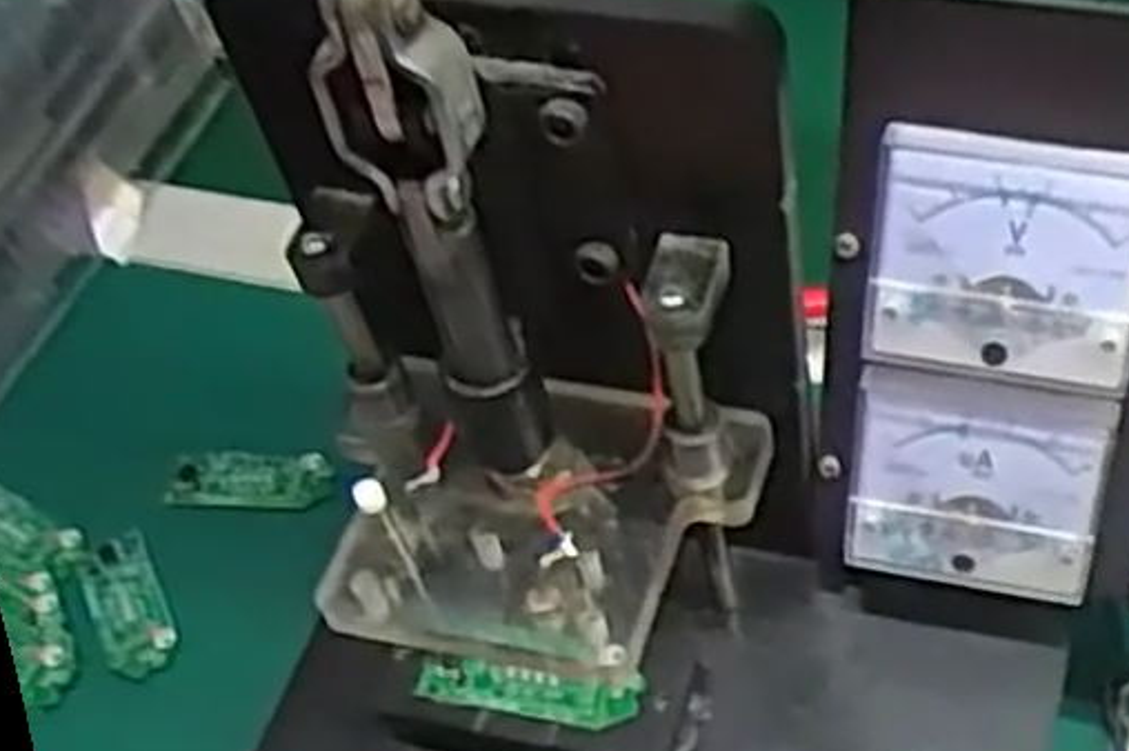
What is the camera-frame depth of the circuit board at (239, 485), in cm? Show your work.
Edges: (170, 479), (333, 483)
Actual size across the view ≈ 5.9 cm
Size in the image = √((333 − 170)² + (483 − 479)²) = 163 px
Focal length ≈ 1500 px
Depth = focal length × actual size / size in the image = 1500 × 5.9 / 163 = 54.3 cm
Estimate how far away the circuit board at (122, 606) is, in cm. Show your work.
Edges: (102, 542), (153, 675)
Actual size across the view ≈ 4.9 cm
Size in the image = √((153 − 102)² + (675 − 542)²) = 142 px
Depth = focal length × actual size / size in the image = 1500 × 4.9 / 142 = 51.8 cm
